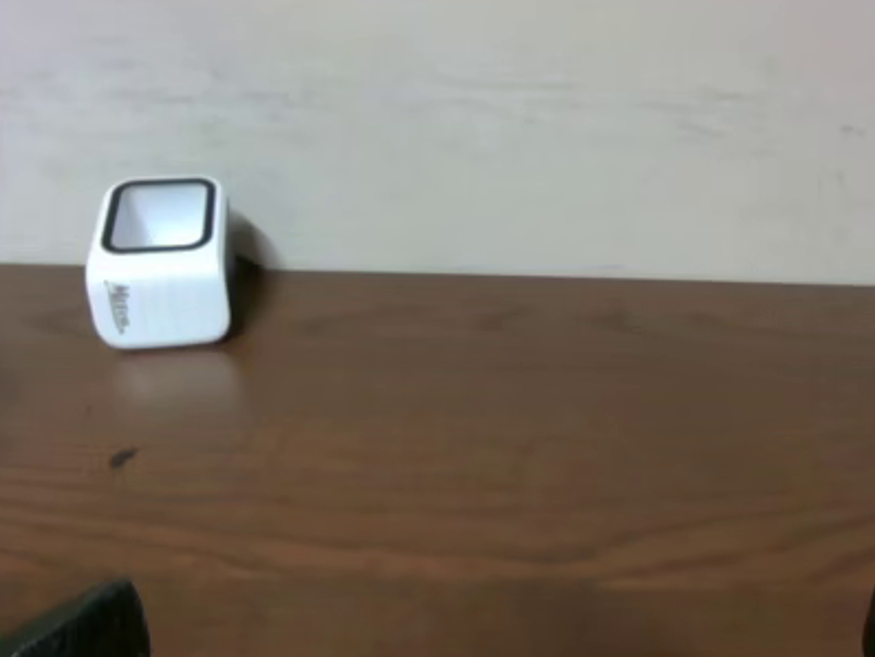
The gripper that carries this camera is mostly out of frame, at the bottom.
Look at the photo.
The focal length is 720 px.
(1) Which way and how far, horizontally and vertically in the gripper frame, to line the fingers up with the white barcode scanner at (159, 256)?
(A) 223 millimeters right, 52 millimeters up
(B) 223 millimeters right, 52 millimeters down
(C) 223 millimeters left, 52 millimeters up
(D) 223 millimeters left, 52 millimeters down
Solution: (D)
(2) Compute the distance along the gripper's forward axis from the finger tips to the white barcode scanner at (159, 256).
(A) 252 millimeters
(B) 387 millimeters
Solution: (B)
